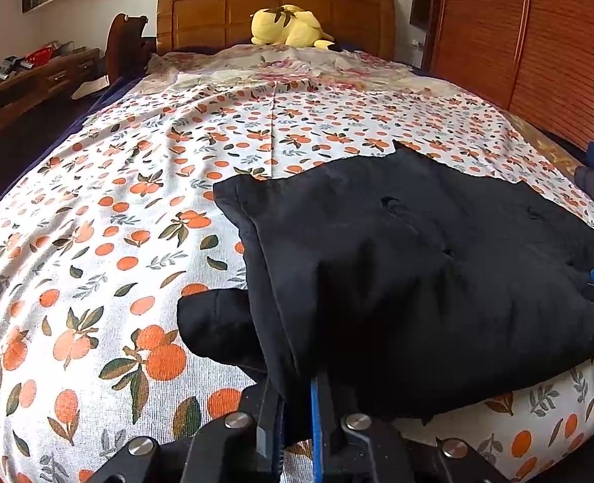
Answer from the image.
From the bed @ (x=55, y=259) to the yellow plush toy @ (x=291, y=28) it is 64.1 inches.
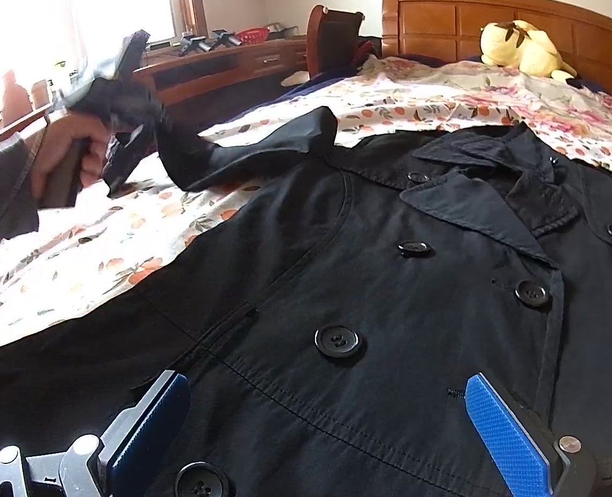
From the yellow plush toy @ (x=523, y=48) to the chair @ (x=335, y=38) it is 34.8 inches.
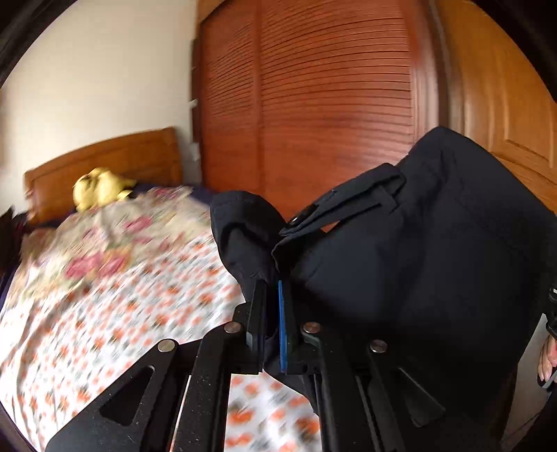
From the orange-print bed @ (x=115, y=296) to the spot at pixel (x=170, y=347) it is 24.6 inches.
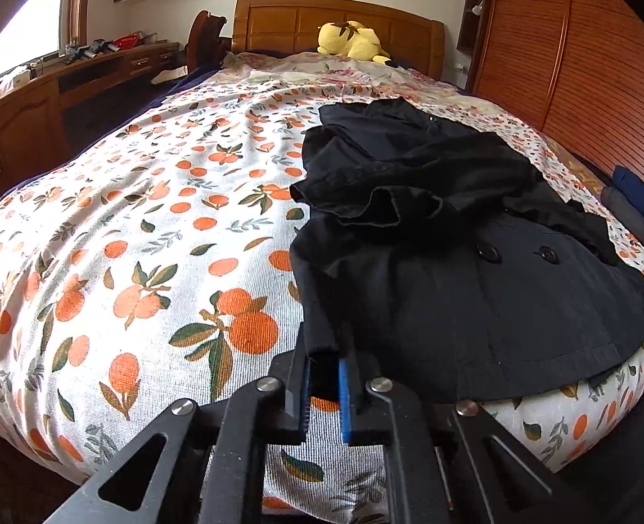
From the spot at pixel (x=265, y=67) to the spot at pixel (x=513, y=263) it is 53.9 inches.
